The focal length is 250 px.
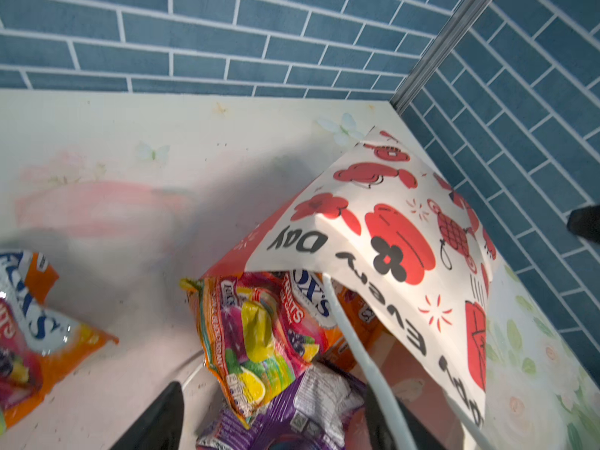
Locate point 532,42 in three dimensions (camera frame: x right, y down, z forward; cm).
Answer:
(41.8, -30.8, 54.0)

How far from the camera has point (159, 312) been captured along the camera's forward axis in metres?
0.24

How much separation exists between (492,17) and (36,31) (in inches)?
30.30

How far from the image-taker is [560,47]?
513 millimetres

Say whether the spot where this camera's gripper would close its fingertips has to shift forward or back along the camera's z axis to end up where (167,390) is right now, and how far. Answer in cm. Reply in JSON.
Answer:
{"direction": "back", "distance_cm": 2.0}

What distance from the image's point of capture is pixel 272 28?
43.1 centimetres

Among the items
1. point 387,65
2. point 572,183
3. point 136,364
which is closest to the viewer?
point 136,364

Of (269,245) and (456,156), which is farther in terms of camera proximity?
(456,156)

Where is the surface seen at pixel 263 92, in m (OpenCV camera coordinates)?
(-0.078, -0.246, 0.521)

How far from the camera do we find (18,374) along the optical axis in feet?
0.52

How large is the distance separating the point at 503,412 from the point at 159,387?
45.2 cm

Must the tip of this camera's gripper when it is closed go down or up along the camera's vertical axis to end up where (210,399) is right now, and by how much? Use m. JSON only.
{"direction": "down", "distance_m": 0.095}

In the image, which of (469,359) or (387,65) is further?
(387,65)

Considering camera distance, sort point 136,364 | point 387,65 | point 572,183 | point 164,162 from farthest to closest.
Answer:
point 387,65, point 572,183, point 164,162, point 136,364

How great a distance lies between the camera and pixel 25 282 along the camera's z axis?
6.70 inches

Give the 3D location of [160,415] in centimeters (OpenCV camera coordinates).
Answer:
(-3.8, 4.8, 6.1)

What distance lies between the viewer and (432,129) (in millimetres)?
700

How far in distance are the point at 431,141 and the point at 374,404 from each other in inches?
29.50

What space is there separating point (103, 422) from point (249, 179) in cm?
30.7

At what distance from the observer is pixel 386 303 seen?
146 millimetres

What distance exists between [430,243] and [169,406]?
18.7cm

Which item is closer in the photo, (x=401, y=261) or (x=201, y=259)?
(x=401, y=261)

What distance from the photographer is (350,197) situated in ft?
0.61

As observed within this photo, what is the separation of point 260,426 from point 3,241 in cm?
29.9

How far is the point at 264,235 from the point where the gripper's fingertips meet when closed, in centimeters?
9.9

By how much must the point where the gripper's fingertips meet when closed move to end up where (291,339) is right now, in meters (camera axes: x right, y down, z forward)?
(0.004, 0.021, 0.091)

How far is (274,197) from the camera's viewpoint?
1.260 ft
